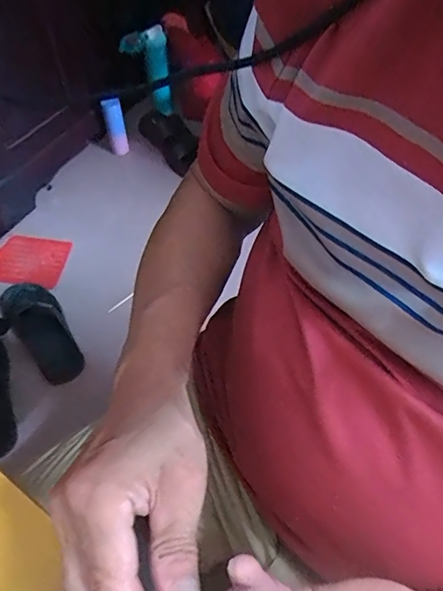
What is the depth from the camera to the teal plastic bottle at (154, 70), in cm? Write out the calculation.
Opposite edges: (131, 32), (172, 113)
Physical size across the view: about 23.4 cm
Size in pixels = sqrt((172 - 131)^2 + (113 - 32)^2) = 91 px
Focal length: about 470 px
Depth = focal length * physical size / size in pixels = 470 * 23.4 / 91 = 120.9 cm
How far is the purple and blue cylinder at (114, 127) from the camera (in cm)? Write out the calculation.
Opposite edges: (109, 99), (122, 156)
Physical size across the view: about 14.7 cm
Size in pixels = sqrt((122 - 109)^2 + (156 - 99)^2) = 58 px
Depth = focal length * physical size / size in pixels = 470 * 14.7 / 58 = 119.1 cm
